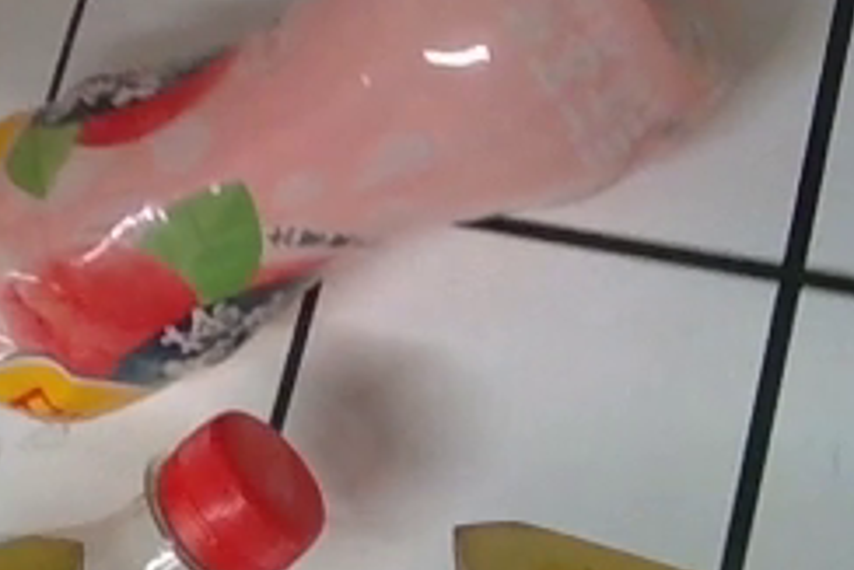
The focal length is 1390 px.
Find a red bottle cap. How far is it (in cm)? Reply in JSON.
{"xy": [243, 501], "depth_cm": 24.6}
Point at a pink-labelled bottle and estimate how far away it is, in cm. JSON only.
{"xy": [505, 47], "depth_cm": 22.2}
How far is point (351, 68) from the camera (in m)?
0.24
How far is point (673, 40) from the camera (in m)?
0.22
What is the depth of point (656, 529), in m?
0.24
